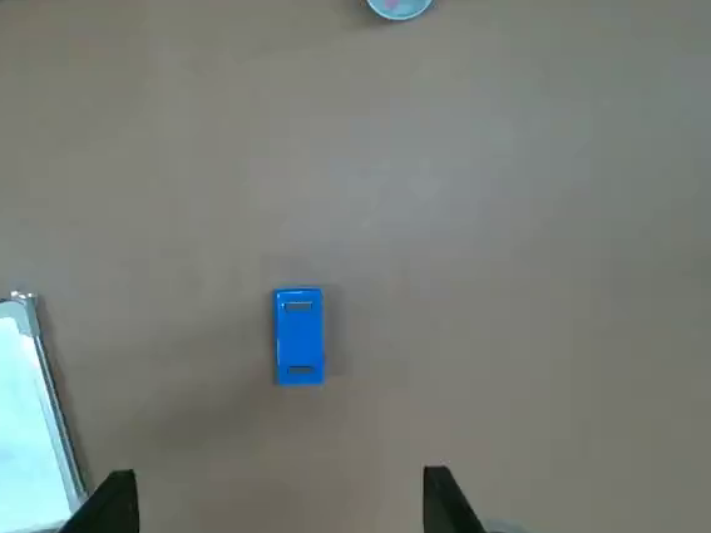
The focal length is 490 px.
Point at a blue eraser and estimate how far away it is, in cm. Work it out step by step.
Position in the image: (297, 305)
Opposite edges: (298, 287), (300, 384)
Size in the image = sqrt((300 - 298)^2 + (384 - 287)^2) = 97 px
Actual size: about 10.9 cm
Depth = focal length * actual size / size in the image = 490 * 10.9 / 97 = 55.1 cm
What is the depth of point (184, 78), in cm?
54.5
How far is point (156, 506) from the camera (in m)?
0.60
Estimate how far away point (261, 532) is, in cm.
60.2
